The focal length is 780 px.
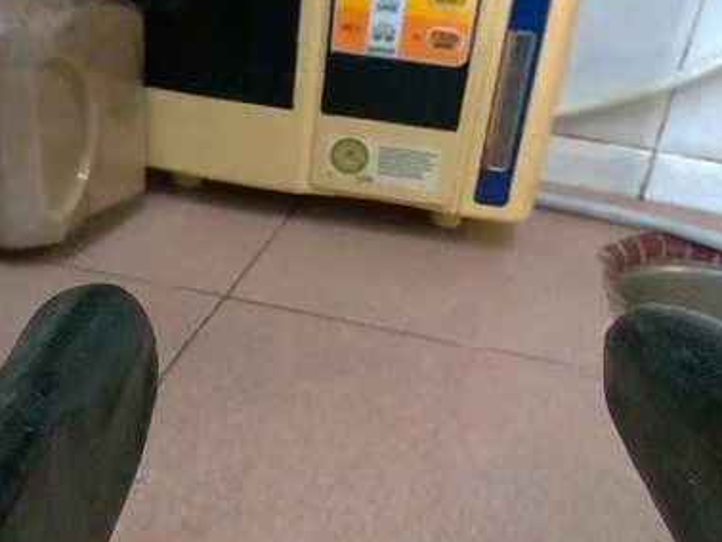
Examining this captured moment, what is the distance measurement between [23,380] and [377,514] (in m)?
0.17

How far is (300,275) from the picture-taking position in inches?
14.70

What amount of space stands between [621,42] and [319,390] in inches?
14.26

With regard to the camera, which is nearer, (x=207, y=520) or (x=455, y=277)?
(x=207, y=520)

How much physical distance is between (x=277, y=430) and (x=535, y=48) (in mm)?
229

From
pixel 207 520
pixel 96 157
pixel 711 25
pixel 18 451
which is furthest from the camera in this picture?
pixel 711 25

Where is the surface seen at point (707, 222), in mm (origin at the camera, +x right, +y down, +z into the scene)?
(237, -33, 533)

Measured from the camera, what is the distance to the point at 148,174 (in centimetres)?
45.9

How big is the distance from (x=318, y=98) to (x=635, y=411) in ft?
1.05

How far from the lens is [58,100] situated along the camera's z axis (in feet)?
1.06

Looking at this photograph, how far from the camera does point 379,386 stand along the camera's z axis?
292mm

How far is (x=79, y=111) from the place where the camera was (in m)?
0.34

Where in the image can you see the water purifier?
(373, 0)

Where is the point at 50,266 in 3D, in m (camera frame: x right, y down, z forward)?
(-0.141, -0.002, 0.348)

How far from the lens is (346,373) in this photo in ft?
0.98

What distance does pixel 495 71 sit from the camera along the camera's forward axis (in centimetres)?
38.2

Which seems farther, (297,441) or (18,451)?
(297,441)

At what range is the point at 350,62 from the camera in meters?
0.39
